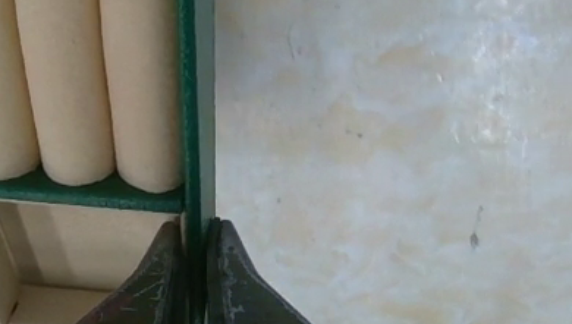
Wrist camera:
(1) What depth does the camera see pixel (225, 40) at (cm)?
Solution: The range from the camera to pixel (225, 40) is 27.6 centimetres.
(2) What depth does the camera see pixel (562, 186) at (cm)?
Solution: The range from the camera to pixel (562, 186) is 29.4 centimetres.
(3) What depth does the camera see pixel (313, 295) at (cm)?
Solution: The range from the camera to pixel (313, 295) is 33.0 centimetres.
(4) What depth does the camera see pixel (517, 150) at (cm)?
Solution: The range from the camera to pixel (517, 150) is 28.9 centimetres.
